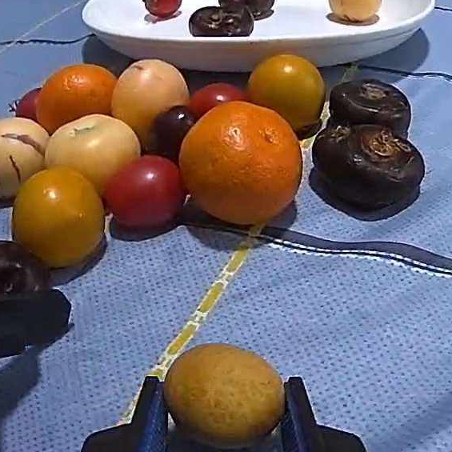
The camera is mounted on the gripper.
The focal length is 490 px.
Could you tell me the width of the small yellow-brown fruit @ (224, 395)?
3 cm.
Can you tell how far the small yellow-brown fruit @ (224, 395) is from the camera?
11 cm.
